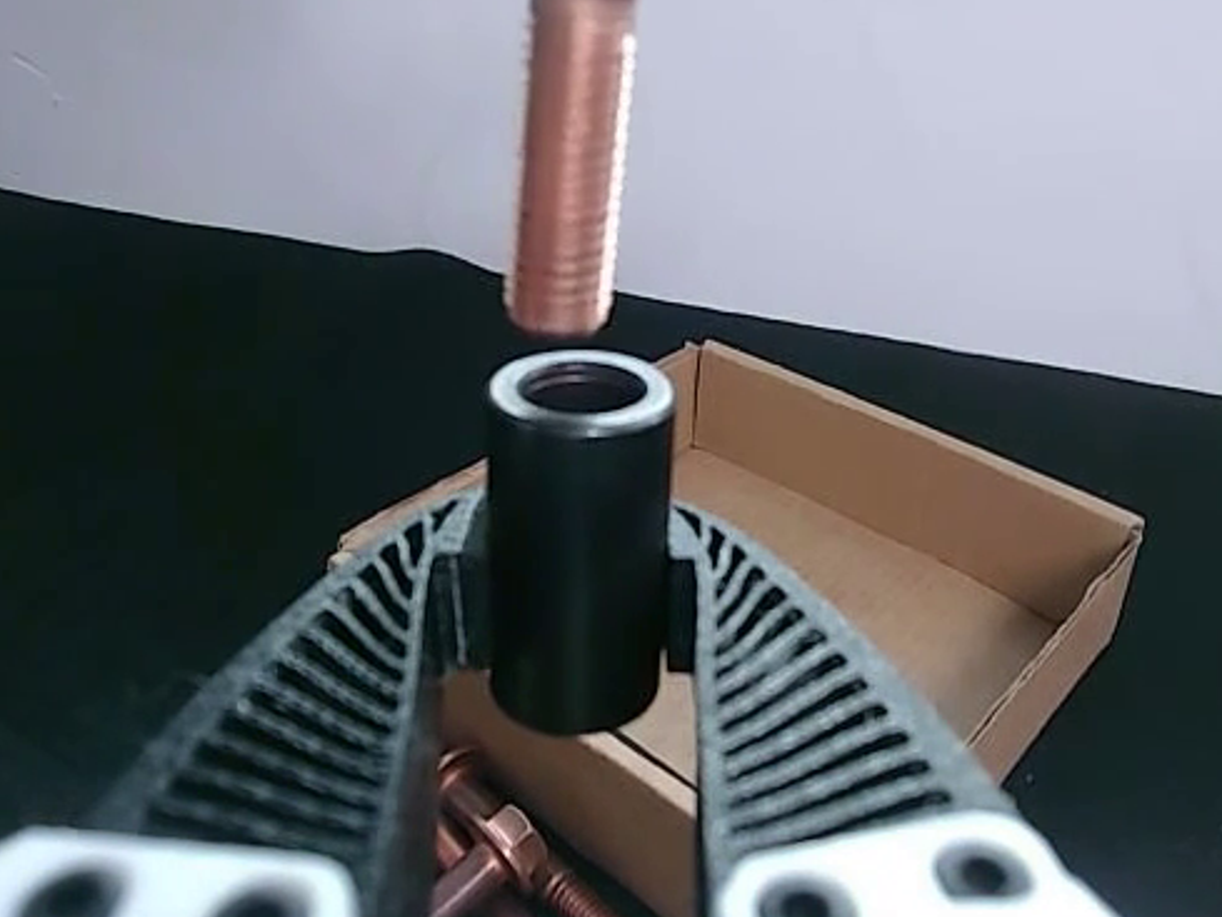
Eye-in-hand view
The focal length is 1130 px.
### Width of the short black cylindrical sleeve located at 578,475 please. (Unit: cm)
~1.9 cm

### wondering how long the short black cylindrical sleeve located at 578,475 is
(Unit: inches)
~1.6 in

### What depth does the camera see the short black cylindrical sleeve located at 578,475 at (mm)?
~113 mm

